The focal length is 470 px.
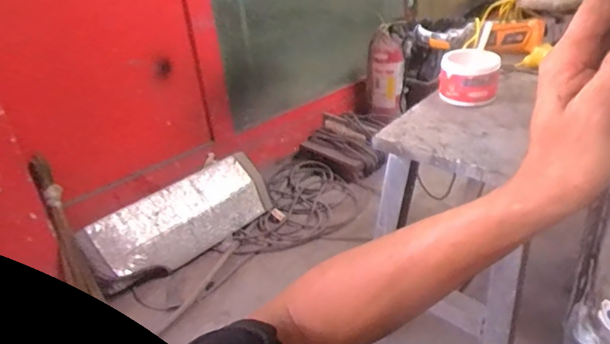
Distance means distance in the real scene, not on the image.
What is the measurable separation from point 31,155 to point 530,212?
128.2cm

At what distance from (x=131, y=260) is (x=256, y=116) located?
0.713 m

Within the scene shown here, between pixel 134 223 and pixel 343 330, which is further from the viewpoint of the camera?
pixel 134 223

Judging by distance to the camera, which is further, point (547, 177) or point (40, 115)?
point (40, 115)

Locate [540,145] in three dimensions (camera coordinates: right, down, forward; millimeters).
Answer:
(141, -16, 280)

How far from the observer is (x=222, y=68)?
1.640m

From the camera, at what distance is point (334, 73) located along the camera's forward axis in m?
2.017

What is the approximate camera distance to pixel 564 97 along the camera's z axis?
0.270 meters

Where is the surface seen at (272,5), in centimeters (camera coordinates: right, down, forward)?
(-12.2, -62.4, 175.2)

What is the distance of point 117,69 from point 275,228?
704 millimetres

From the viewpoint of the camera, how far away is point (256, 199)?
1.586m

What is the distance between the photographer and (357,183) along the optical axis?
1768 millimetres

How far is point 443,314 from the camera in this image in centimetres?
96.7

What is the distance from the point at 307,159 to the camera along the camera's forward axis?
186.7cm

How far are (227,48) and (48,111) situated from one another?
616 millimetres

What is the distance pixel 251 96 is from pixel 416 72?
771 mm

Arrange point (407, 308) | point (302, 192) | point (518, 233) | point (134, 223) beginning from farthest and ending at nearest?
point (302, 192) > point (134, 223) > point (407, 308) > point (518, 233)

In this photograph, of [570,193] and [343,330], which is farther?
[343,330]

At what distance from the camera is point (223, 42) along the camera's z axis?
5.285 ft

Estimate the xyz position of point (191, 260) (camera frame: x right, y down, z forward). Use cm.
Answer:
(-35.3, 27.6, 145.9)

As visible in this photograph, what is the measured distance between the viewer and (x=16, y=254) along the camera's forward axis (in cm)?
116.3

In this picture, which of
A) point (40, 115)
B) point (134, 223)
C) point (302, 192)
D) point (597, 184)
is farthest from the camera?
point (302, 192)
